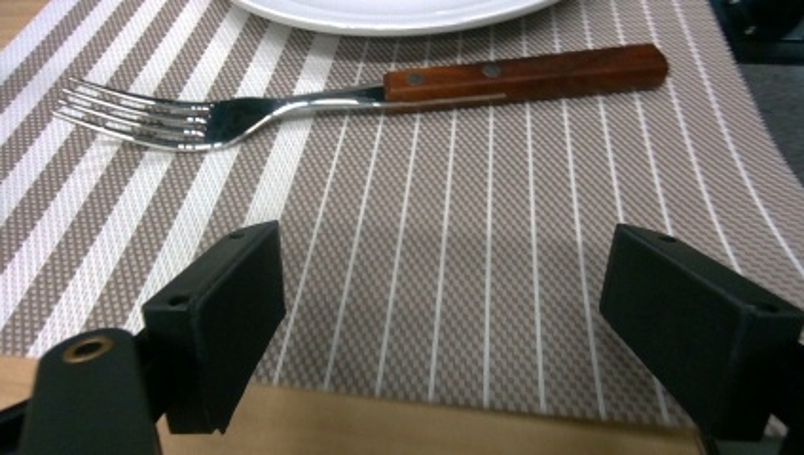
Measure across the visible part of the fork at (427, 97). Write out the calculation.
Physical size ~ 22.1 cm
Opposite edges: (61, 119), (661, 83)
Size in the image = sqrt((661 - 61)**2 + (119 - 83)**2) = 601 px
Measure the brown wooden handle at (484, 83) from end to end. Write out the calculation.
Physical size ~ 9.7 cm
Opposite edges: (385, 94), (666, 64)
Size in the image = sqrt((666 - 385)**2 + (94 - 64)**2) = 283 px
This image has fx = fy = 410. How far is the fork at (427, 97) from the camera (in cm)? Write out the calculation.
Distance from the camera = focal length * physical size / size in the image = 410 * 22.1 / 601 = 15.1 cm
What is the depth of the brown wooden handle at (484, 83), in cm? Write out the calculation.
Distance from the camera = focal length * physical size / size in the image = 410 * 9.7 / 283 = 14.1 cm
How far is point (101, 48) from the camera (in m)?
0.18
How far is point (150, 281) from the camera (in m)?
0.12
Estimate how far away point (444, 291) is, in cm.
11.1
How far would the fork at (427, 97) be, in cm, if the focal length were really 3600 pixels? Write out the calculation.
Distance from the camera = focal length * physical size / size in the image = 3600 * 22.1 / 601 = 132.4 cm
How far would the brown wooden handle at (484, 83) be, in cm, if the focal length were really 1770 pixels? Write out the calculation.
Distance from the camera = focal length * physical size / size in the image = 1770 * 9.7 / 283 = 60.7 cm
